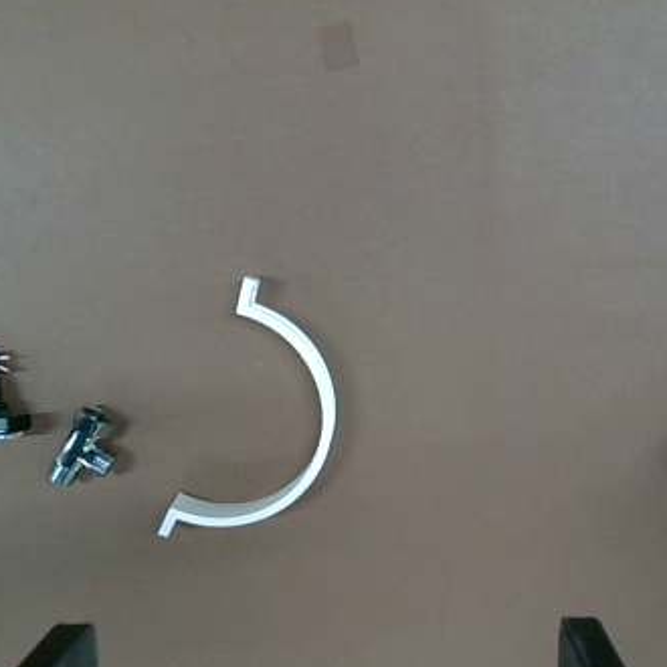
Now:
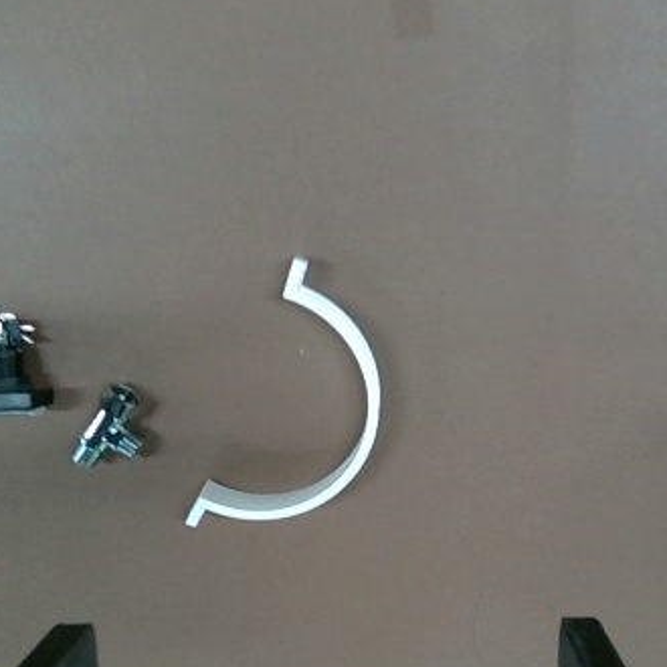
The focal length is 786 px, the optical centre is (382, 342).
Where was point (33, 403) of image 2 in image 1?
[10, 427]
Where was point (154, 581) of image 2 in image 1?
[133, 593]
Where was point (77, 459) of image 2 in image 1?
[54, 479]
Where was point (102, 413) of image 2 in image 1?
[75, 434]
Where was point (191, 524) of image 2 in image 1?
[163, 534]
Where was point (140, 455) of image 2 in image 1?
[113, 472]
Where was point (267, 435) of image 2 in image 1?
[232, 446]
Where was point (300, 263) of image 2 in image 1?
[251, 282]
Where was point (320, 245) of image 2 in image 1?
[269, 264]
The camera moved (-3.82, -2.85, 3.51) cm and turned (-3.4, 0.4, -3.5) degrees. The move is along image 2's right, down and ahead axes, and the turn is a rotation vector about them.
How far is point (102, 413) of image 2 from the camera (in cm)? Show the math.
Match in image 1: (75, 434)
Lens distortion: small
Corrected for the turn = (75, 434) rotated by (3.4, -0.4, 3.5) degrees = (66, 368)
Disparity in y = 368 - 413 = -45 px
Pixels from centre = 368 - 342 = 26 px
Depth = (focal length * move down - pixels from centre * move ahead) / disparity = (786 * (-2.85) - 26 * 3.51) / (-45) = (-2240.1 - 91.26) / (-45) = -2331.36 / (-45) = 51.8 cm
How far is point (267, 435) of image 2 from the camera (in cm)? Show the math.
Match in image 1: (232, 446)
Lens distortion: small
Corrected for the turn = (232, 446) rotated by (3.4, -0.4, 3.5) degrees = (223, 390)
Disparity in y = 390 - 435 = -45 px
Pixels from centre = 390 - 342 = 48 px
Depth = (focal length * move down - pixels from centre * move ahead) / disparity = (786 * (-2.85) - 48 * 3.51) / (-45) = (-2240.1 - 168.48) / (-45) = -2408.58 / (-45) = 53.5 cm
